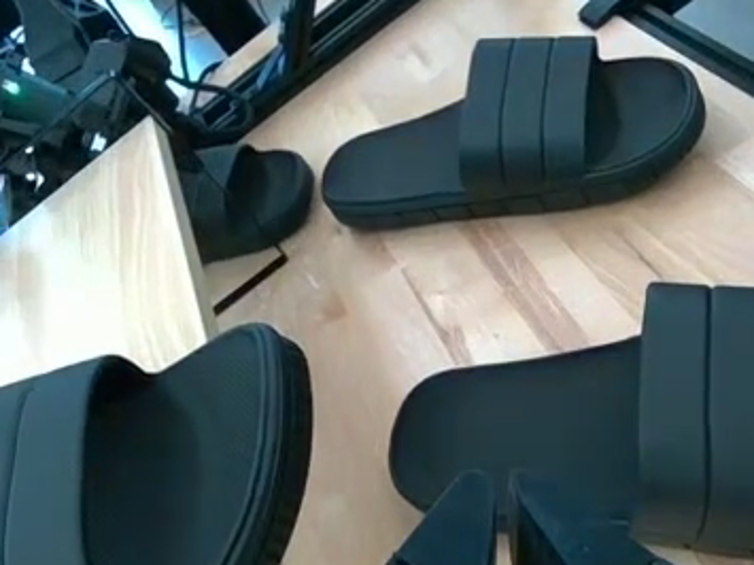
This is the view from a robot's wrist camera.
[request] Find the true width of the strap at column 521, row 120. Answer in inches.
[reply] 2.8 inches
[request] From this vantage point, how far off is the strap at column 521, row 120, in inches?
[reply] 15.6 inches
